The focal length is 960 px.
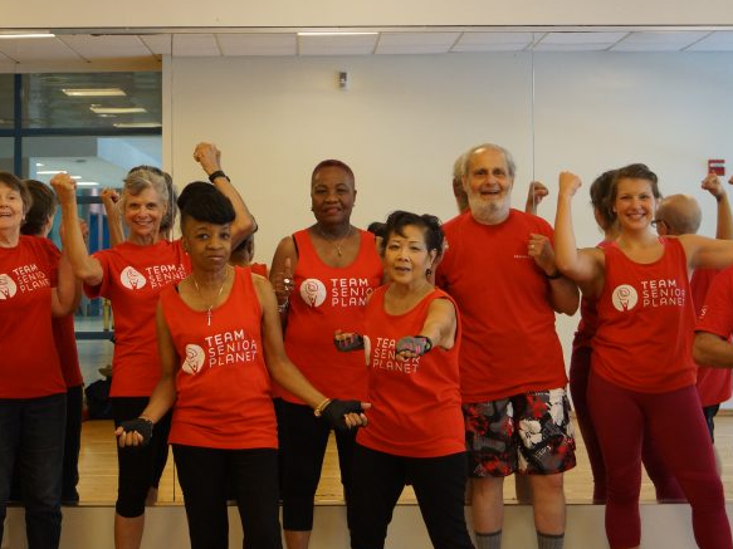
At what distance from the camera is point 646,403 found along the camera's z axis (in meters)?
3.59

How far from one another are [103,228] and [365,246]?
1068 mm

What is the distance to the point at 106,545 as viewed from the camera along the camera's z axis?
3839 millimetres

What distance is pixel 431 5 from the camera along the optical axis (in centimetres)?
406

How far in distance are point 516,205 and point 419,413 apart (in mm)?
1322

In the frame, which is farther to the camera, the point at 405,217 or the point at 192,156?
the point at 192,156

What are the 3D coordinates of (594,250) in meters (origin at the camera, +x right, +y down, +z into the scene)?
(0.85, -0.09, 3.67)

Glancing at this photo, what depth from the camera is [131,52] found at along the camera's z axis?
401cm

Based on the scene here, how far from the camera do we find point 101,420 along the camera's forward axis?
12.7 ft

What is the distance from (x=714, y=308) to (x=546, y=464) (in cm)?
82

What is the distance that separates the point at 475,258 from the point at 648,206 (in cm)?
66

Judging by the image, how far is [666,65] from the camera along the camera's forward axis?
4.14 m

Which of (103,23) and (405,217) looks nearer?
(405,217)

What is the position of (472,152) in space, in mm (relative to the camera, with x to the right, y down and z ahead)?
(401, -465, 3693)

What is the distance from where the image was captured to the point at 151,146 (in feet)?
13.0

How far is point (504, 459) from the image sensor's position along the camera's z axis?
11.8 feet

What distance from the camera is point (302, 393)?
115 inches

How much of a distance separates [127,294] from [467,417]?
1343 mm

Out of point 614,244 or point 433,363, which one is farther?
point 614,244

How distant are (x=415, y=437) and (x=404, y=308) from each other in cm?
41

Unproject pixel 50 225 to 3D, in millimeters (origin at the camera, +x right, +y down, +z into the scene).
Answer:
(-1261, -196, 3779)
